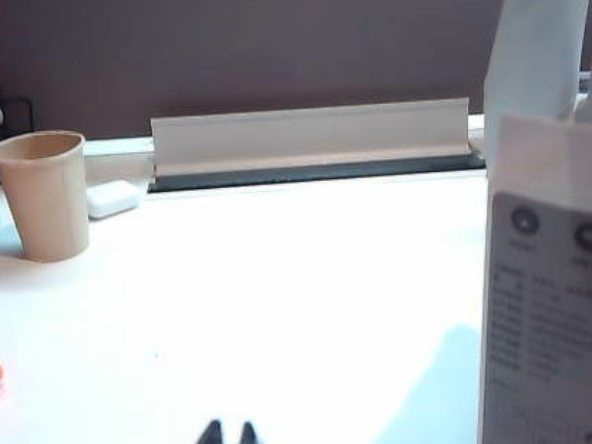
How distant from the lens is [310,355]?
415 mm

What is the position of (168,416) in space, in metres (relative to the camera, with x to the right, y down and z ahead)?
(-0.072, 0.109, 0.371)

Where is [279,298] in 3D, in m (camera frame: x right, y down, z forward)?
(-0.012, 0.056, 0.477)

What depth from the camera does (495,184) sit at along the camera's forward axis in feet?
0.757

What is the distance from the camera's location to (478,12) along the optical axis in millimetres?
745

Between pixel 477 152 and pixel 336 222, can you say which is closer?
pixel 336 222

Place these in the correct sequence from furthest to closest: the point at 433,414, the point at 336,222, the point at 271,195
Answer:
1. the point at 271,195
2. the point at 336,222
3. the point at 433,414

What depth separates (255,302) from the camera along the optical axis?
1.556 feet

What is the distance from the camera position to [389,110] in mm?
754

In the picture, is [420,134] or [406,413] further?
[420,134]

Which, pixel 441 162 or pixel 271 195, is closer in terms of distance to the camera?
pixel 271 195

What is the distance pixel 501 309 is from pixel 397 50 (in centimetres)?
56.4

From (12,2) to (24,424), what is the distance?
49.9 centimetres

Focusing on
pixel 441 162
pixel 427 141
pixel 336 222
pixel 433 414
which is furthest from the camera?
pixel 427 141

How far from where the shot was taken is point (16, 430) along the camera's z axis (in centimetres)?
36.7

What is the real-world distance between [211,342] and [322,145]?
0.378 meters

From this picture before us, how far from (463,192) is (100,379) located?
0.391m

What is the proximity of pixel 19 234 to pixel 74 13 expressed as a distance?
0.944 feet

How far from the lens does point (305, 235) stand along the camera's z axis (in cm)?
56.8

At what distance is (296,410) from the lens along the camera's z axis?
37.0 centimetres

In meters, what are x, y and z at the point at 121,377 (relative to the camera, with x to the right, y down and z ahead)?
(-0.107, 0.096, 0.404)

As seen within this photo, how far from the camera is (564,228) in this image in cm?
21.7

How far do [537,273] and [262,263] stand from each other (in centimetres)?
31.7
